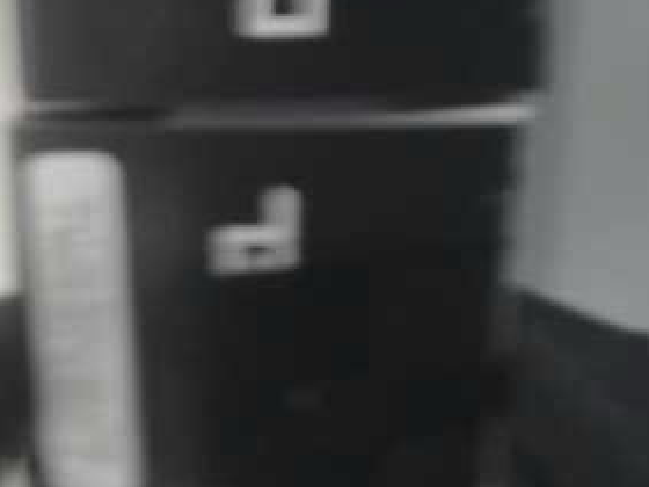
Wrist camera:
When point x=133, y=265 and point x=578, y=68 are compared by camera distance, the farther is point x=578, y=68.
Point x=406, y=242 lies at a distance from point x=314, y=406 of about 2 centimetres.
The camera's distance to point x=406, y=242 comes out to 14 centimetres.
